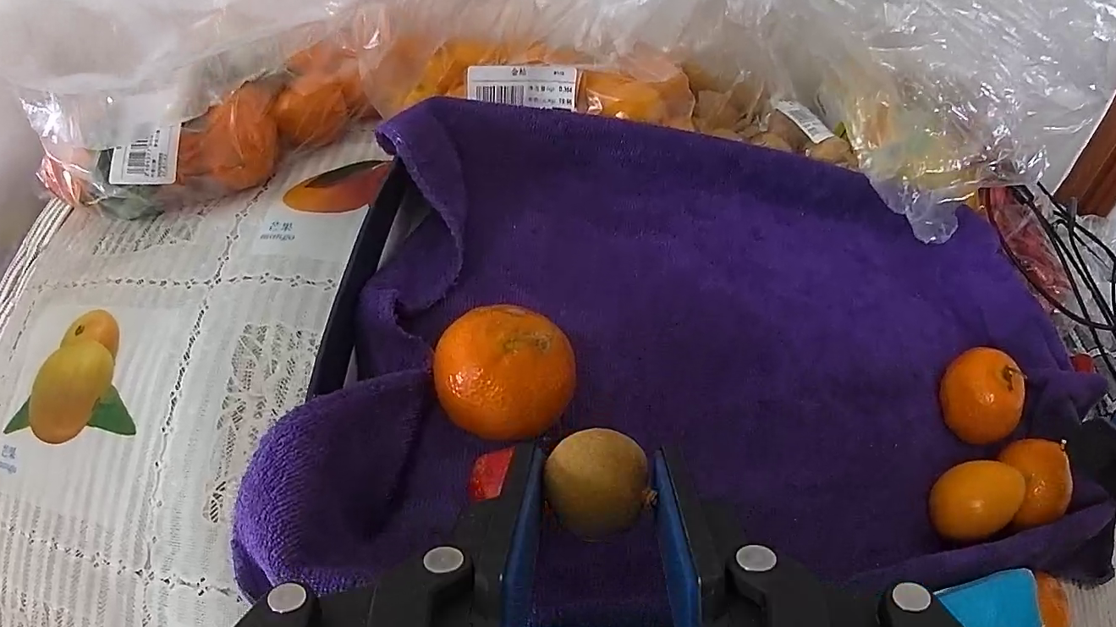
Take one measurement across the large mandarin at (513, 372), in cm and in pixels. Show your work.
Actual size ≈ 4.2 cm
Opposite edges: (431, 372), (575, 372)
Apparent size = 575 - 431 = 144 px
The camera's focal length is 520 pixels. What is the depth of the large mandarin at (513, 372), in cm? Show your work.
Depth = focal length · actual size / apparent size = 520 · 4.2 / 144 = 15.2 cm
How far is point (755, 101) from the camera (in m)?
0.254
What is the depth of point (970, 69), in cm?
16.3
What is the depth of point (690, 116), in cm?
24.3
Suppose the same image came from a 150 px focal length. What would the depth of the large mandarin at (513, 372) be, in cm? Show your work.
Depth = focal length · actual size / apparent size = 150 · 4.2 / 144 = 4.4 cm
